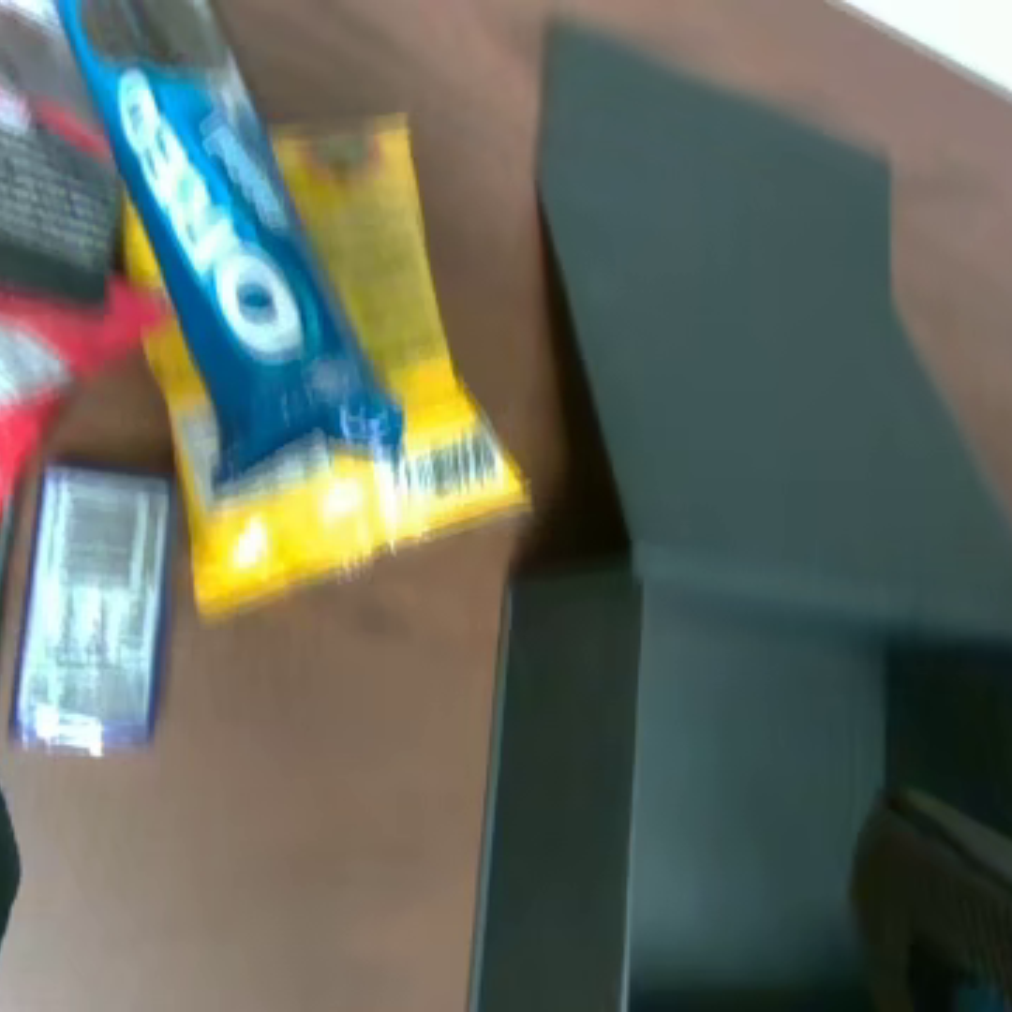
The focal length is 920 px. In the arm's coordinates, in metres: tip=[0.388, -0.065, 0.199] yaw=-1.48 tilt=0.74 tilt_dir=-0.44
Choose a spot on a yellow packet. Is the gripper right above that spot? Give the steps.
Yellow packet: at (327, 507)
Spot straight below the gripper: (148, 719)
Gap right in the image ≈ 0.048 m
Gap up in the image ≈ 0.064 m
Image right, in the arm's axes = (cos(yaw), sin(yaw)) = (cos(-1.48), sin(-1.48)) = (0.091, -0.996)
Image up, in the arm's axes = (-sin(yaw), cos(yaw)) = (0.996, 0.091)
Move = gap right * image right + gap up * image up = 0.048 * (0.091, -0.996) + 0.064 * (0.996, 0.091) = (0.068, -0.042) m
Target = tip + move = (0.388, -0.065) + (0.068, -0.042) = (0.456, -0.107) m
Length of the move = sqrt(0.068^2 + (-0.042)^2) = 0.080 m
Lined up (within 0.02 m)? 0.080 >= 0.02, so no
